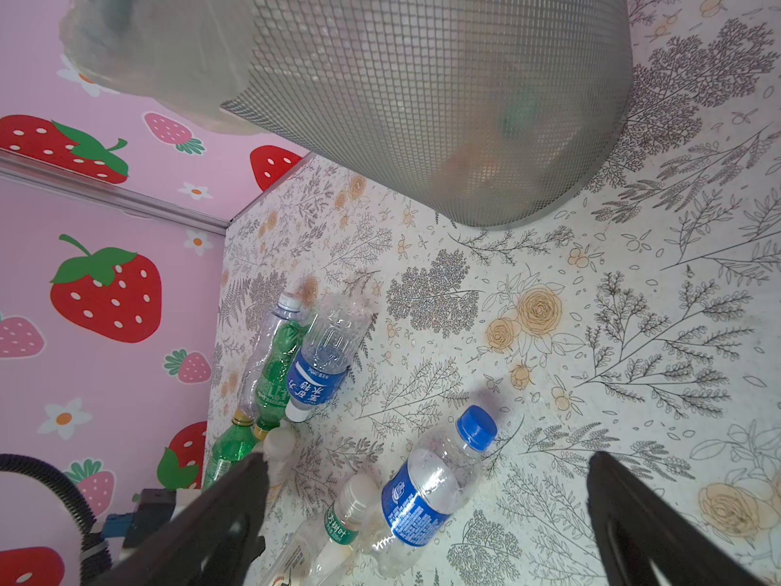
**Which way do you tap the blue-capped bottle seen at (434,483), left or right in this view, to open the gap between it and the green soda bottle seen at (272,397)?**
right

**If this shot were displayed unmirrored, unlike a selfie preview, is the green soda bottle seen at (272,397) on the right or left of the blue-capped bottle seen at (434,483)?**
left

